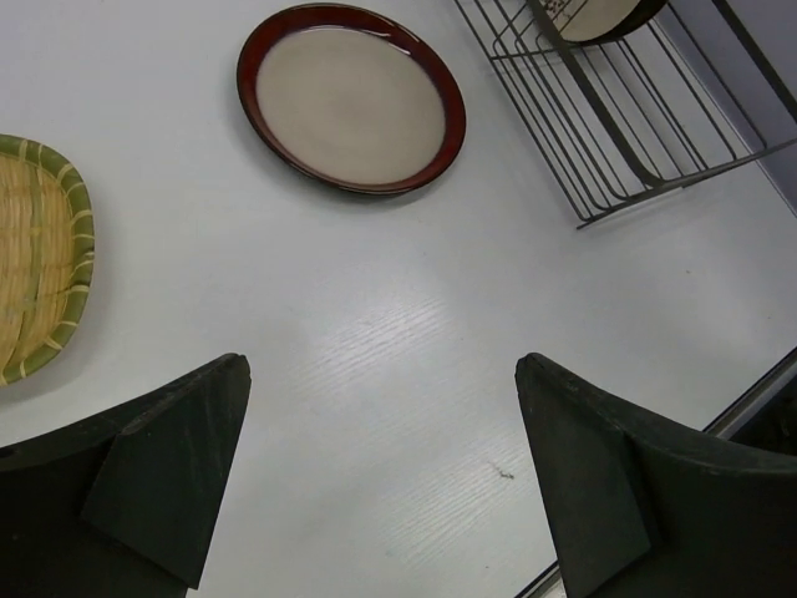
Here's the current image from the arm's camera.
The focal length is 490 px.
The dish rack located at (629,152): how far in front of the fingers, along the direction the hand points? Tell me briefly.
About 275 mm along the axis.
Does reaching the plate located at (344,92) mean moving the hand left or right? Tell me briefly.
Left, that's it.
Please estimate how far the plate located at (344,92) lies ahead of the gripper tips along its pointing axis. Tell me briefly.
343 mm more.
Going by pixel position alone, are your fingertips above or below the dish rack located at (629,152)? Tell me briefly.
The fingertips appear below the dish rack located at (629,152) in the image.
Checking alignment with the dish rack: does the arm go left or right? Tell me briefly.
Hmm, right.
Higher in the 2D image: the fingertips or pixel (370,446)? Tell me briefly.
The fingertips are higher in the 2D image.
